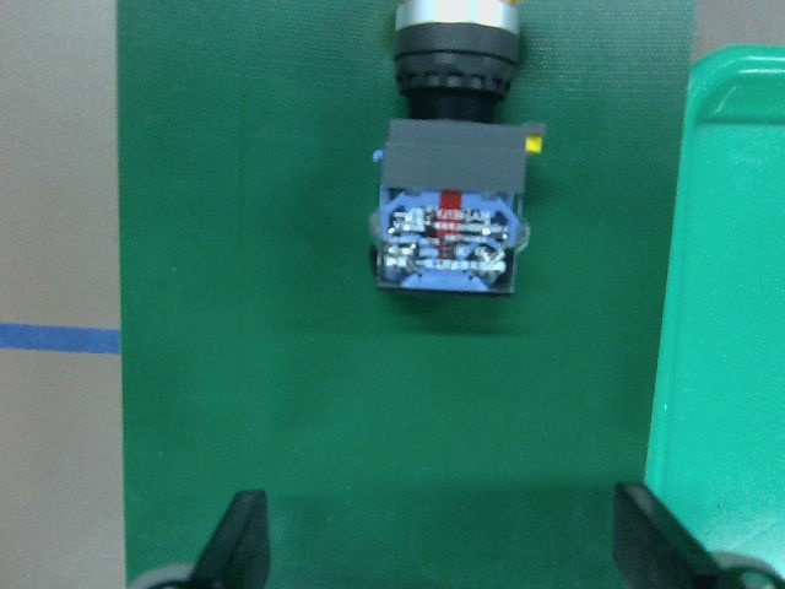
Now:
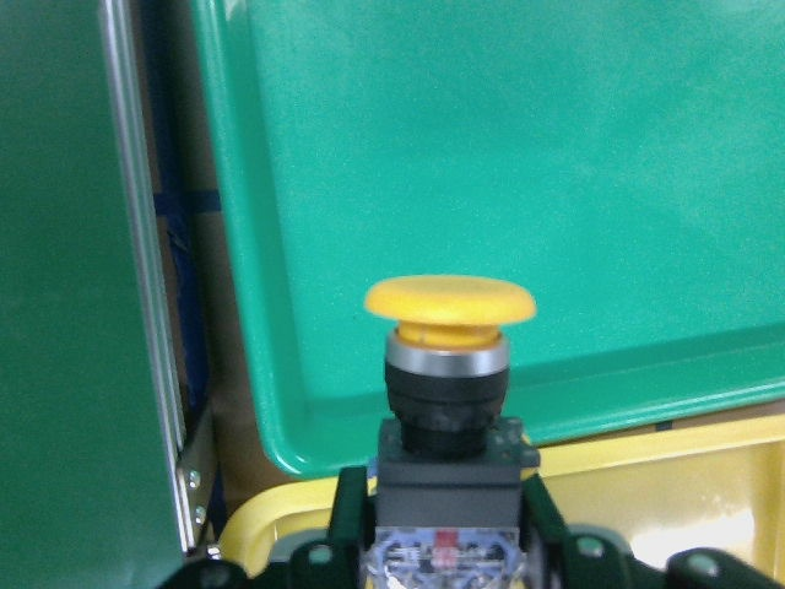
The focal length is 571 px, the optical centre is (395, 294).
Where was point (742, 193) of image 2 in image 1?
out of view
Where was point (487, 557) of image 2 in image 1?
moved
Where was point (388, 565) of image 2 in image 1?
moved
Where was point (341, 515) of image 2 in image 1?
on the gripper
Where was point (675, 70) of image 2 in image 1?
out of view
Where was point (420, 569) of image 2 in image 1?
moved
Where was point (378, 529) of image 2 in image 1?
moved
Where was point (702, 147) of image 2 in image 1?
out of view
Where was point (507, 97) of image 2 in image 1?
out of view
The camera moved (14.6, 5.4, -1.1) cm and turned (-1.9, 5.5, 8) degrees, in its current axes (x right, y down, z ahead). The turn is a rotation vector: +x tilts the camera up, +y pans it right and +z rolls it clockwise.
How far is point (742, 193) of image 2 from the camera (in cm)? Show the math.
In image 1: out of view, so can't triangulate
Estimated depth ≈ 29.3 cm
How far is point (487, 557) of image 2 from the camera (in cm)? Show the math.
In image 1: it moved, so can't triangulate
Estimated depth ≈ 13.7 cm
